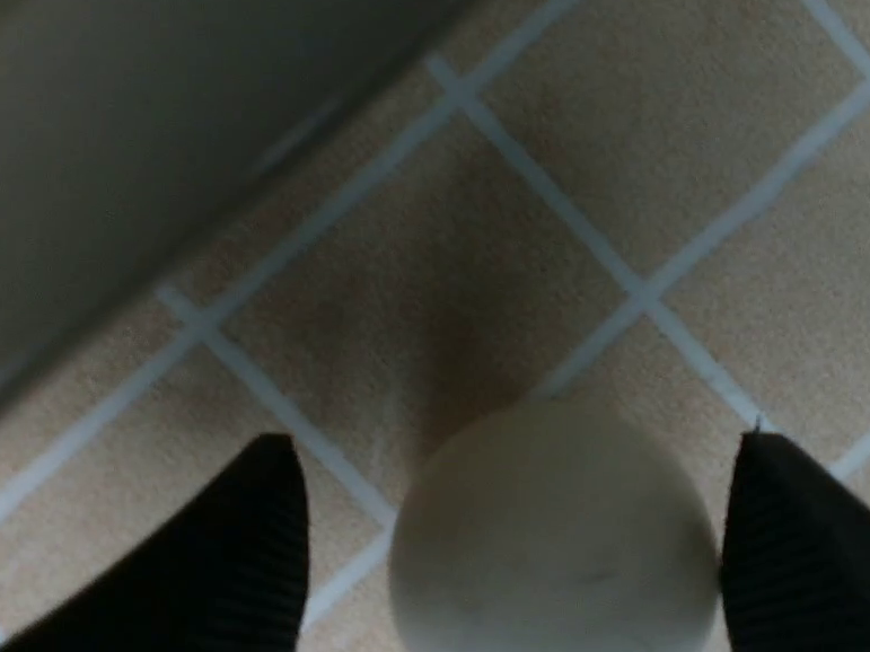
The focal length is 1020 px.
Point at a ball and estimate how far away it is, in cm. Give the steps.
Pixel: (552, 554)
Edges: (395, 527), (712, 527)
Apparent size = 712 − 395 = 317 px
True size ≈ 3.8 cm
Depth = focal length × true size ÷ apparent size = 1020 × 3.8 ÷ 317 = 12.2 cm
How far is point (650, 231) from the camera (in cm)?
14.3
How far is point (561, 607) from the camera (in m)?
0.113
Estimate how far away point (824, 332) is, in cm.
14.7
